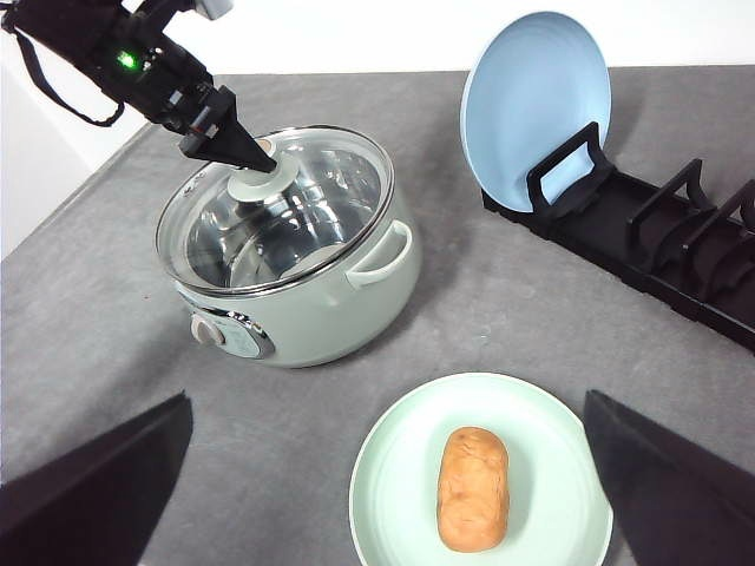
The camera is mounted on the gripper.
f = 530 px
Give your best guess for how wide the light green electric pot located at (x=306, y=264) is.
roughly 0.224 meters
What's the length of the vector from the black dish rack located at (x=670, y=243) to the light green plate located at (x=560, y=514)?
roughly 0.277 meters
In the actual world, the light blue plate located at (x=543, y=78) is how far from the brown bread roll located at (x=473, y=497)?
roughly 0.426 meters
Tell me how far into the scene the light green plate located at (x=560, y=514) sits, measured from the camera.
roughly 0.401 meters
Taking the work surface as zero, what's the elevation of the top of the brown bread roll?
roughly 0.051 meters
